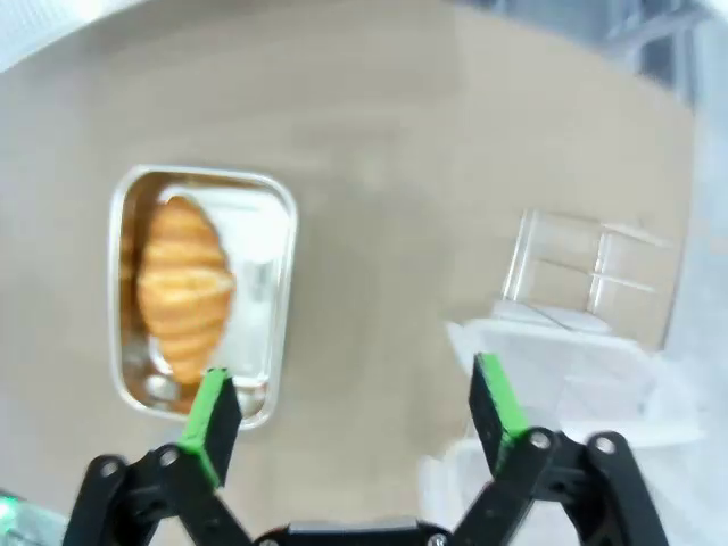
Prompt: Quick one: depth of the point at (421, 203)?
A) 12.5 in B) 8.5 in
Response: A

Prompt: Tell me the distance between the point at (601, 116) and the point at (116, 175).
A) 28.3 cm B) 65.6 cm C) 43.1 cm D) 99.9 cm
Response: C

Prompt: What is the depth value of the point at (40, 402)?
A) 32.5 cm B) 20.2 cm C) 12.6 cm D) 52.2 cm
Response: A

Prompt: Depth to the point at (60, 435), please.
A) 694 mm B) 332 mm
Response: B

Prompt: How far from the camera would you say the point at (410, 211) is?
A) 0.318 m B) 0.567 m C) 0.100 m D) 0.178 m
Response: A

